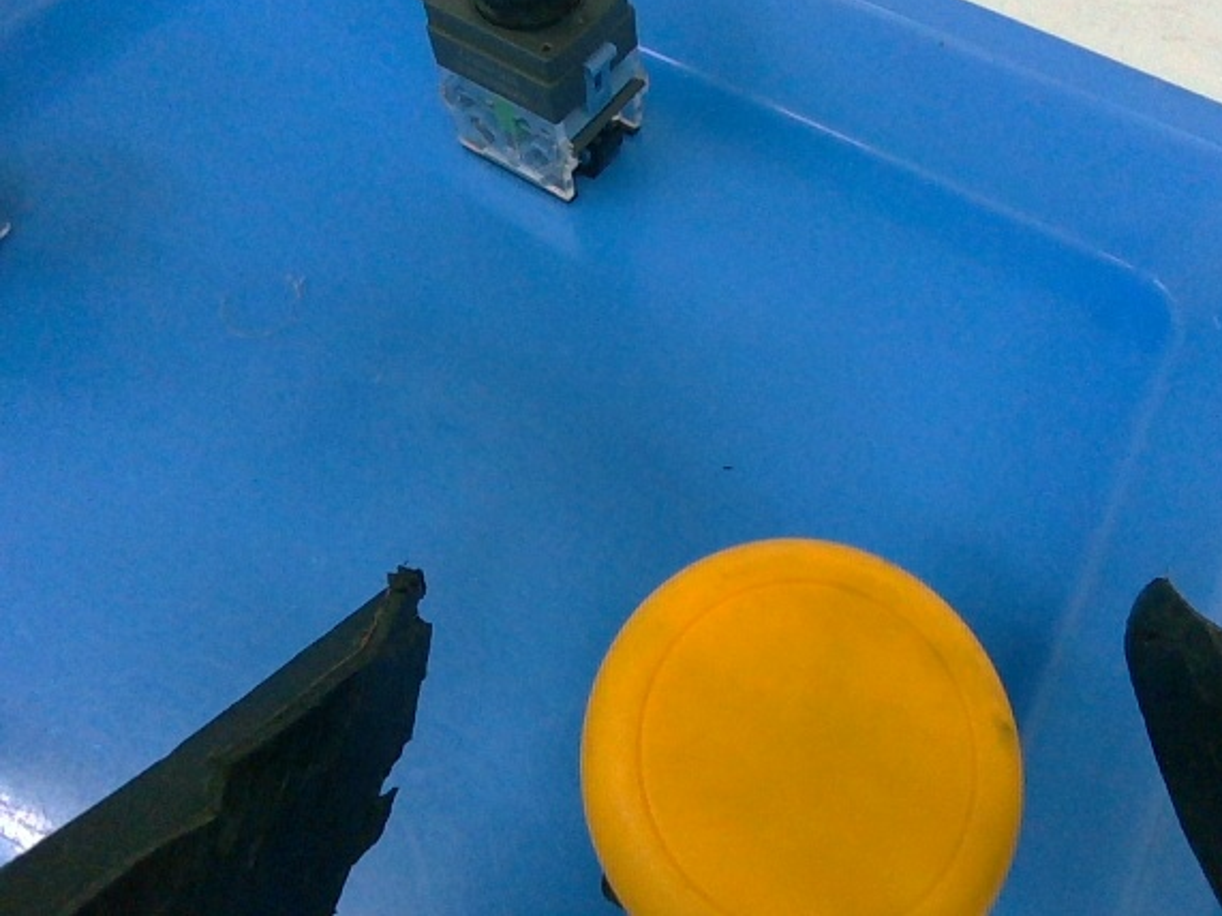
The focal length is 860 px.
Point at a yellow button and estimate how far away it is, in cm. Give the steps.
Pixel: (799, 726)
Edges: (583, 727), (1017, 727)
Size in pixels = 1017 − 583 = 434 px
Actual size ≈ 3.9 cm
Depth = focal length × actual size / size in pixels = 860 × 3.9 / 434 = 7.7 cm
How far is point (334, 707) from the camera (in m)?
0.08
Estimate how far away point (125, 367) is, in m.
0.17
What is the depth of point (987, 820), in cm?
7.3
